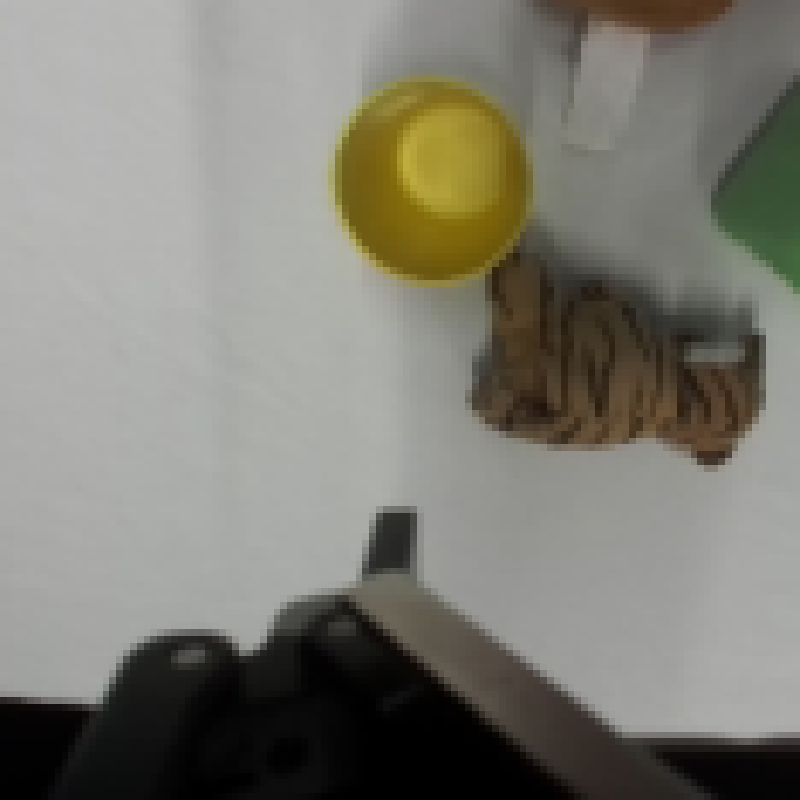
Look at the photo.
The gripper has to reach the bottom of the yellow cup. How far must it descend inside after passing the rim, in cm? About 7 centimeters.
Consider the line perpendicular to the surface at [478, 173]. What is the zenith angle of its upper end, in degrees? About 6 degrees.
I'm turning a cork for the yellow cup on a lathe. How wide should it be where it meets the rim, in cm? About 7 centimeters.
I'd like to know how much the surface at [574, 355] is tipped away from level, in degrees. About 43 degrees.
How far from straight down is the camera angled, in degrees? About 23 degrees.
